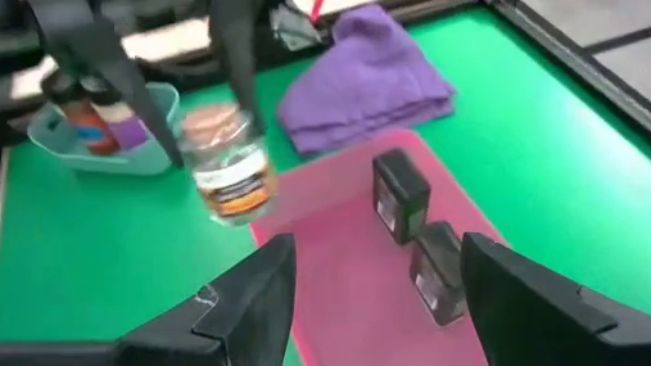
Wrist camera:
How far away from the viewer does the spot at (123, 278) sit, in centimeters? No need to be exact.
approx. 43 centimeters

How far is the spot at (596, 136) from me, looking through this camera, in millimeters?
approx. 478 millimeters

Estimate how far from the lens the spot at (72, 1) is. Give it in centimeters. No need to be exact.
approx. 19 centimeters

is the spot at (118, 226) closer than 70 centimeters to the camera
yes

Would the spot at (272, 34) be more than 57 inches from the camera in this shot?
no

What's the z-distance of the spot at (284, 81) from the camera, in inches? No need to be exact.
approx. 23 inches

